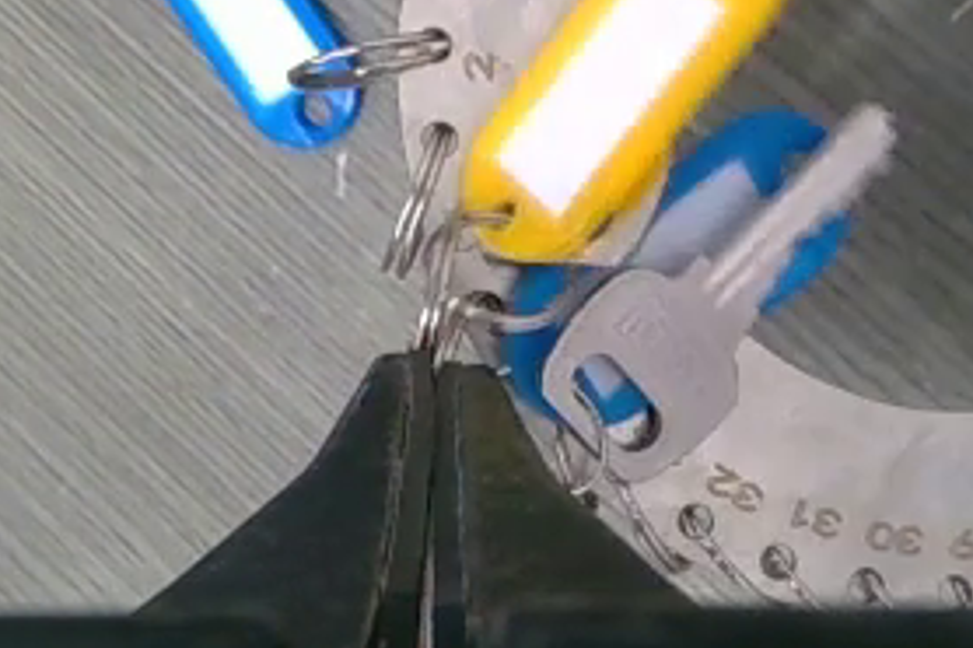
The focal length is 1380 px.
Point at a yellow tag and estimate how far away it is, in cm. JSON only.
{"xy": [631, 71], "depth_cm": 14.6}
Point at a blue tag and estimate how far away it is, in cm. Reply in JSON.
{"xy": [754, 169], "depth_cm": 17.1}
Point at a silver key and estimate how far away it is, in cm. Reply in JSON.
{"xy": [698, 316], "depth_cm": 16.5}
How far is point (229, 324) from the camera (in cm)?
25.1
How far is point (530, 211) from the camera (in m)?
0.15
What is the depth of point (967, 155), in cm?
20.6
